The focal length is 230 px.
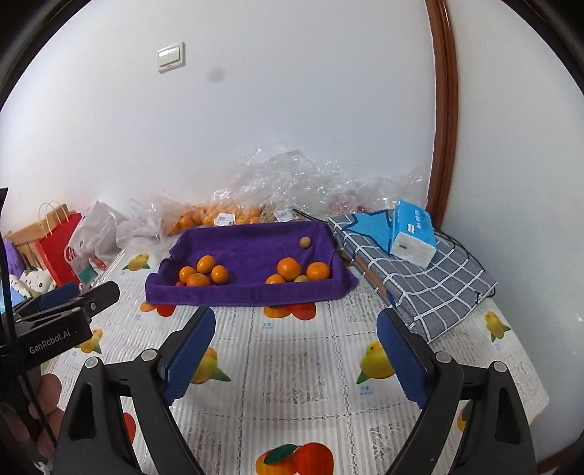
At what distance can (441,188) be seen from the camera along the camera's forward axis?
597 millimetres

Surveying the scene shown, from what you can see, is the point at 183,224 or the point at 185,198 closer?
the point at 183,224

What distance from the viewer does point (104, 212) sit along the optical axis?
0.518 m

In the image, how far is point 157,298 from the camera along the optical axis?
13.57 inches

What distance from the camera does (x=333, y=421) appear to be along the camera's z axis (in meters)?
0.198

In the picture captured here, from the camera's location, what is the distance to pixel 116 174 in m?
0.567

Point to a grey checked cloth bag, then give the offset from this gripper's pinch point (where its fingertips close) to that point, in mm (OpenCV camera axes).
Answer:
[431,289], offset (238, 35, 214)

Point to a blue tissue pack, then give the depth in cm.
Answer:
[414,234], 38.0 cm

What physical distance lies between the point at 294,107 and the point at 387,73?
0.967 ft

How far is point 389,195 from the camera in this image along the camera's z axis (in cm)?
60.1

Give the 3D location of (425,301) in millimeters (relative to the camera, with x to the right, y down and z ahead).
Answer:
(203, 84, 307)

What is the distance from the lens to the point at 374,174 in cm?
62.1

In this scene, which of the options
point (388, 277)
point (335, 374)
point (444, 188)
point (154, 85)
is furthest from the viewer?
point (444, 188)

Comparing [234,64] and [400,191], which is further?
[400,191]

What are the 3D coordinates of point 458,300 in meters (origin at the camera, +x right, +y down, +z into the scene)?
(0.283, 0.090, 0.310)

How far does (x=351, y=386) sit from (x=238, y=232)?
40.2cm

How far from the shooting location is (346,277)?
391 mm

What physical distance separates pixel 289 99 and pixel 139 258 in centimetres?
56.6

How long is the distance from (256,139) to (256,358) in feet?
1.760
